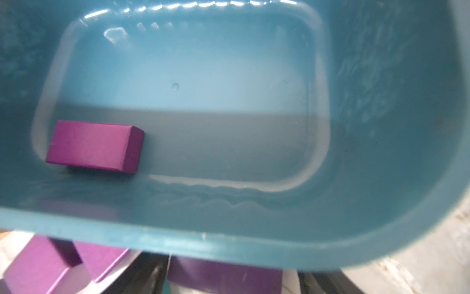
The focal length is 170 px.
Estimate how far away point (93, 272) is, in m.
0.082
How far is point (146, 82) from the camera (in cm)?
13.2
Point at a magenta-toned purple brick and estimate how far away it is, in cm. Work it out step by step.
Location: (103, 146)
Edges: (51, 139), (140, 150)
Apparent span = √((140 − 51)² + (150 − 139)²) = 90 px
Actual span ≈ 6.0 cm
Distance = focal length × actual span ÷ apparent span = 170 × 6.0 ÷ 90 = 11.3 cm
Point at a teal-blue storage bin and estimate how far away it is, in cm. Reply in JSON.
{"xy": [299, 109], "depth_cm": 11.4}
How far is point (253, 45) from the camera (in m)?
0.128
